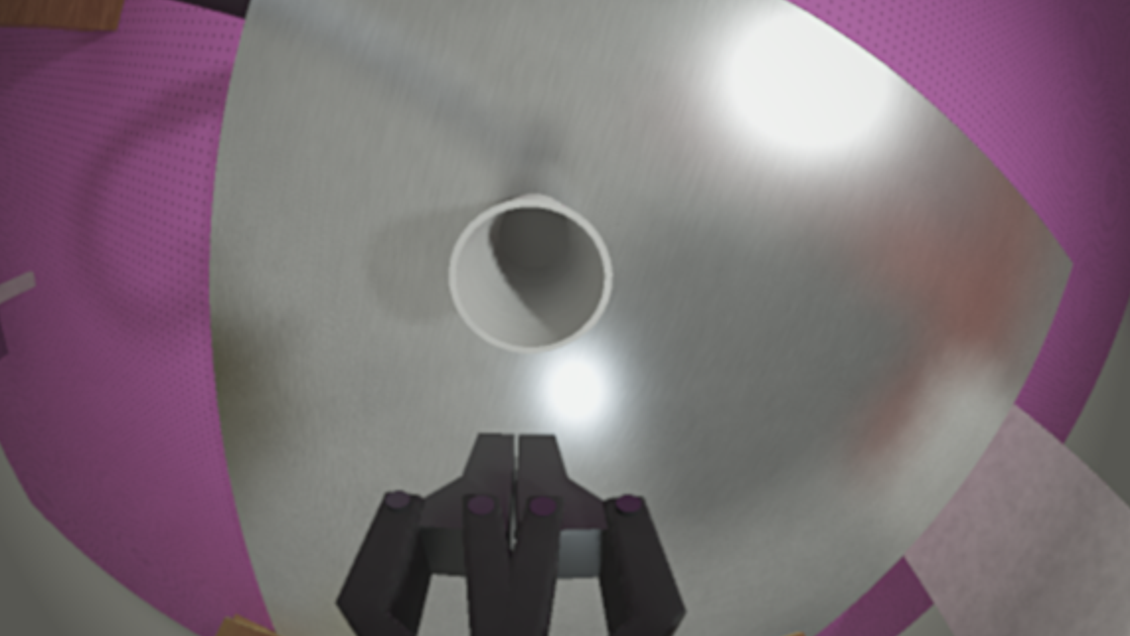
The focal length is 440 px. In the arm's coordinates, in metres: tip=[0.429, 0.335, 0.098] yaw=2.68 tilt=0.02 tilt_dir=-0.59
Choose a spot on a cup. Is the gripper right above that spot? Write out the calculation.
Cup: pixel (530, 275)
Spot straight below the gripper: (533, 247)
Offset right in the picture ≈ -0.001 m
Offset up in the picture ≈ -0.015 m
Picture right, in the arm's axes = (cos(yaw), sin(yaw)) = (cos(2.68), sin(2.68)) = (-0.895, 0.445)
Picture up, in the arm's axes = (-sin(yaw), cos(yaw)) = (-0.445, -0.895)
Move = offset right × picture right + offset up × picture up = -0.001 × (-0.895, 0.445) + (-0.015) × (-0.445, -0.895) = (0.008, 0.013) m
New position = tip + move = (0.429, 0.335) + (0.008, 0.013) = (0.437, 0.348) m
Distance to move = √(0.008² + 0.013²) = 0.015 m
Lined up (within 0.02 m)? 0.015 < 0.02, so yes
